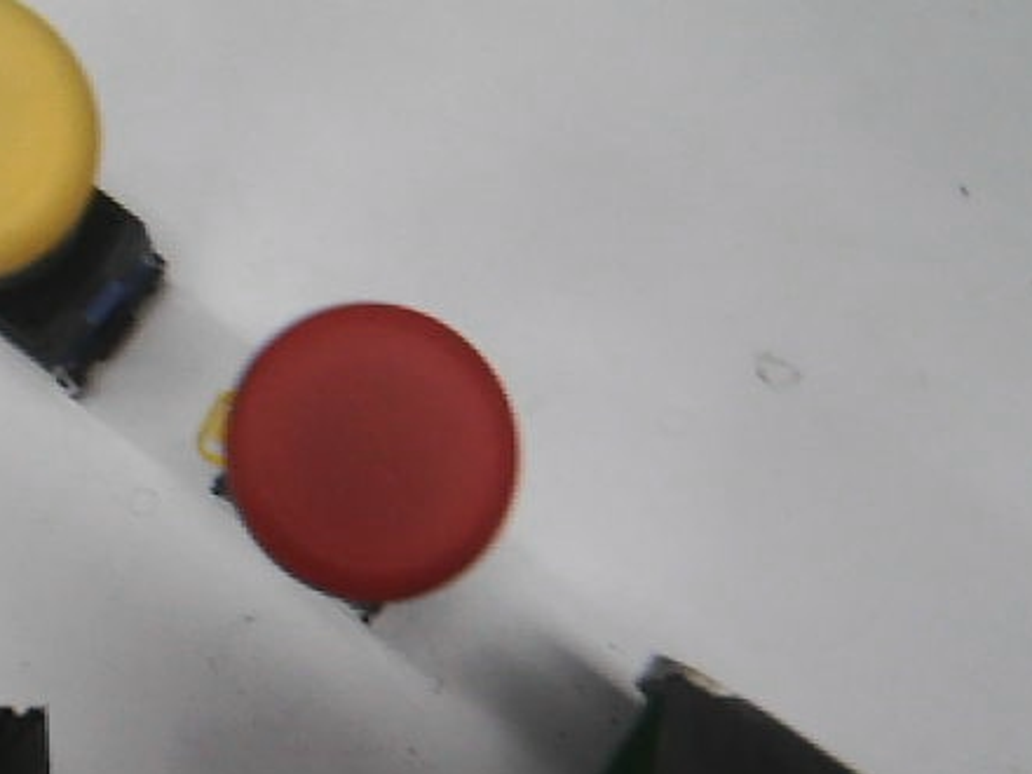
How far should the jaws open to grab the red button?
1.5 inches
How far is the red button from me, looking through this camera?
5.8 inches
